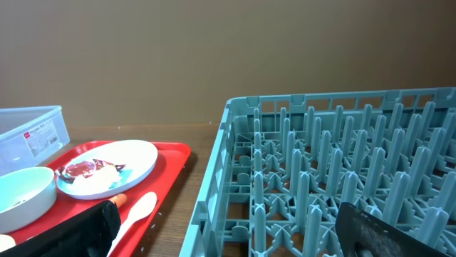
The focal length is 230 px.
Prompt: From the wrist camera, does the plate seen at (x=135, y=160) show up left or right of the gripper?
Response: That's left.

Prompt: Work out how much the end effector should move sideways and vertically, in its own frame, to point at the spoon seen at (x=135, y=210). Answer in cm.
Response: You'd move 14 centimeters left and 19 centimeters down.

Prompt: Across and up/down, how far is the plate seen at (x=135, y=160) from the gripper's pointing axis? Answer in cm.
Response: It's 19 centimeters left and 19 centimeters down.

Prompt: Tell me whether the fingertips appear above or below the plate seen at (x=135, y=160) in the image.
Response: The fingertips appear below the plate seen at (x=135, y=160) in the image.

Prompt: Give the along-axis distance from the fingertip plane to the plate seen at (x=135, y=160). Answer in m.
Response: It's 0.33 meters.

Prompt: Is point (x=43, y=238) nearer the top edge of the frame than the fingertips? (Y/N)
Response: N.

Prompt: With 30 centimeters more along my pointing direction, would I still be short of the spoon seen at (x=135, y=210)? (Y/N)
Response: N

